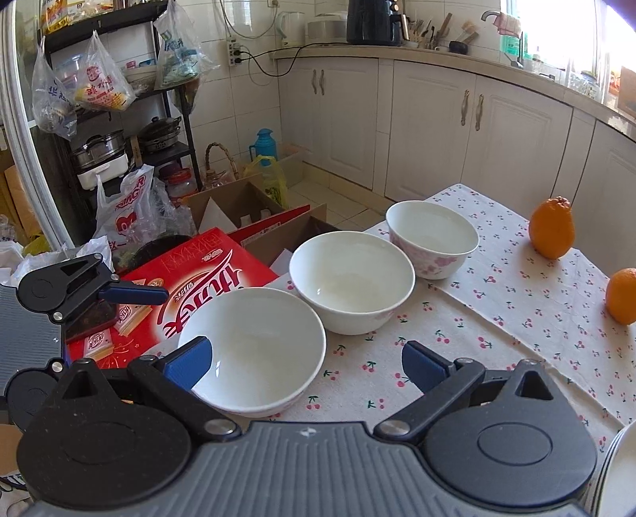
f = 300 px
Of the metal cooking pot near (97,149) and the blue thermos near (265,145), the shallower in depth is the metal cooking pot.
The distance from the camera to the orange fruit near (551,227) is 0.313 metres.
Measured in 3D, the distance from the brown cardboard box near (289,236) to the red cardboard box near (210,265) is 0.294 metres.
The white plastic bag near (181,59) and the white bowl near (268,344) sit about 1.145 metres from each other.
